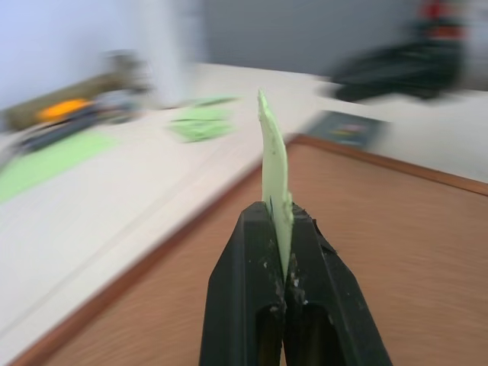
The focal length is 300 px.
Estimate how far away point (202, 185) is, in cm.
35.8
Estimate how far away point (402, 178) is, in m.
0.317
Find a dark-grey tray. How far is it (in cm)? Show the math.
Pixel: (346, 128)
Opposite edges: (316, 122), (376, 136)
Apparent size = √((376 − 316)² + (136 − 122)²) = 62 px
Physical size ≈ 9.1 cm
Depth = focal length × physical size / apparent size = 300 × 9.1 / 62 = 44.0 cm
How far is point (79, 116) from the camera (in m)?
0.573
